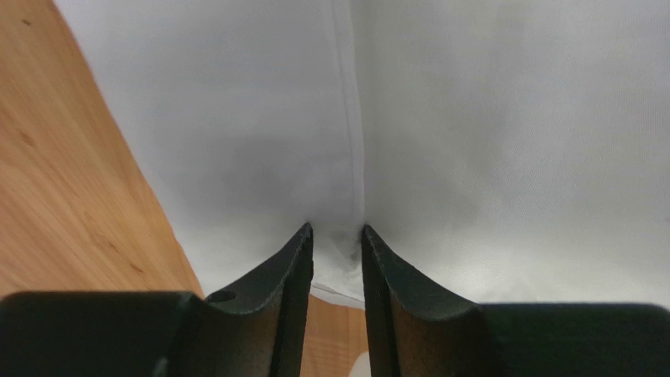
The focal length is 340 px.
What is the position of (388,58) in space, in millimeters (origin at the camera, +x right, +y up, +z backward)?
(14, 39, -99)

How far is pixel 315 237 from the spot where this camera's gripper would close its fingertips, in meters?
0.012

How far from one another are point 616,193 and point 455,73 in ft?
0.223

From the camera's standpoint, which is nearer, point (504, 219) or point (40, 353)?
point (40, 353)

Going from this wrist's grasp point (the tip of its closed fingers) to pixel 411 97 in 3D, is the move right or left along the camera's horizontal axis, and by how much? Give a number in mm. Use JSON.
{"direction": "right", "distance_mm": 23}

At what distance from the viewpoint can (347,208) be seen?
14.1 centimetres

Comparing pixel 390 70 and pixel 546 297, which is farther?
pixel 546 297

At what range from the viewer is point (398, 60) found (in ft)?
0.323

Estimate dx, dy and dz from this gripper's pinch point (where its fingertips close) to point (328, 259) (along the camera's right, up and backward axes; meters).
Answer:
(-0.005, -0.013, -0.012)

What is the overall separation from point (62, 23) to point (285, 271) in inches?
4.52

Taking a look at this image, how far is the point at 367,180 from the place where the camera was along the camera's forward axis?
0.423ft

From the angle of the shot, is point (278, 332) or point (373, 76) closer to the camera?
point (278, 332)

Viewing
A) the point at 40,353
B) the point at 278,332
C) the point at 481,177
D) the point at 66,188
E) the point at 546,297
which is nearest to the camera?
the point at 40,353

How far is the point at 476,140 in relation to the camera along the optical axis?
4.28 inches

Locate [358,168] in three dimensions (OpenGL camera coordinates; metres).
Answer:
(0.007, 0.008, -0.127)

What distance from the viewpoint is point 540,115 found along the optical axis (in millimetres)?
99

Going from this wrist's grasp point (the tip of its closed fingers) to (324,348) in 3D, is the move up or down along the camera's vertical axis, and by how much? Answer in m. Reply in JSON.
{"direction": "down", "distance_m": 0.089}

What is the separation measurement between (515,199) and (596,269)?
0.049 meters

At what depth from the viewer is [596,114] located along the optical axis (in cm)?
9.6

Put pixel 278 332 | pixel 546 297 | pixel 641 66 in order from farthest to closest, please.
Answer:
pixel 546 297
pixel 641 66
pixel 278 332

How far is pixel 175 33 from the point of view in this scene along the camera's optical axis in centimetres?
10.8

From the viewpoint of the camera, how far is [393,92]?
105 mm

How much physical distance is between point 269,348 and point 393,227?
0.092 m

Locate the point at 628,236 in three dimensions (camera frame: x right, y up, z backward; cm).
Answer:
(10.3, -1.6, -11.9)

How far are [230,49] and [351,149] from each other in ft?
0.168

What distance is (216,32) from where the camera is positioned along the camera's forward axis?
105 millimetres

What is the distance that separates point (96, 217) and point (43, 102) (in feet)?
0.233
